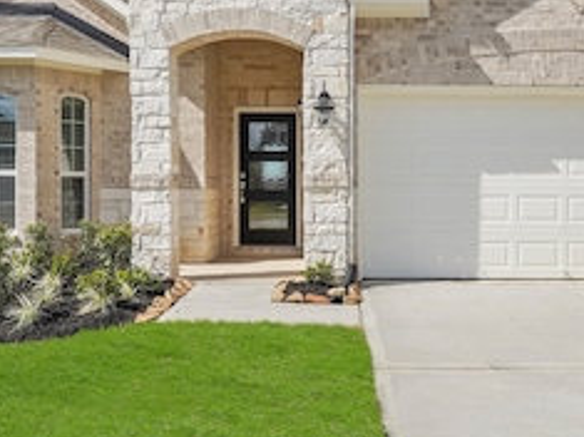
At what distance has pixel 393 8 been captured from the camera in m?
11.3

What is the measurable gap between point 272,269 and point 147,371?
554 cm

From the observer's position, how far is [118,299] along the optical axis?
9.80 metres

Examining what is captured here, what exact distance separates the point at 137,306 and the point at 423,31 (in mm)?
5332

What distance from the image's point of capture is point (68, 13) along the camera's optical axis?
45.9 ft

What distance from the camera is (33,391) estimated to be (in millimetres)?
6568

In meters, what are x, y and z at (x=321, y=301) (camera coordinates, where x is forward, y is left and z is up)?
(10.11, -0.35, -0.96)

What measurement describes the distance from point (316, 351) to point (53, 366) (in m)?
2.19

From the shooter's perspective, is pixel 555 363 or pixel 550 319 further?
pixel 550 319

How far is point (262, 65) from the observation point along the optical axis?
45.2 ft

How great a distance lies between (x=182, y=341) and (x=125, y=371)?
38.5 inches

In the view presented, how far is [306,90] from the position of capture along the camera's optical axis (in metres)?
11.2

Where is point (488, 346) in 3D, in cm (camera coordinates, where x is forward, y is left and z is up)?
(792, -180, -116)

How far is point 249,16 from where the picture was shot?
36.4ft

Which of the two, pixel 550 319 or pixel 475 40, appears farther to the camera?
pixel 475 40

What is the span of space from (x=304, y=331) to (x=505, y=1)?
588 centimetres

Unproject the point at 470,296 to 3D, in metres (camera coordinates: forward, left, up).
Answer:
(10.68, -2.21, -0.96)

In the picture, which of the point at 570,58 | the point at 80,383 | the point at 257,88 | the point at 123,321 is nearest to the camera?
the point at 80,383

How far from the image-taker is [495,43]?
11657mm

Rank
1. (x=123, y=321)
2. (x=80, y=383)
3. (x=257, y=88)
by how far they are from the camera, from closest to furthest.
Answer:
(x=80, y=383), (x=123, y=321), (x=257, y=88)

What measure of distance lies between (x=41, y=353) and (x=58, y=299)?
2.26m

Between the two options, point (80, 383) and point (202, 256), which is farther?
point (202, 256)

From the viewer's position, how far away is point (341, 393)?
6.28 m
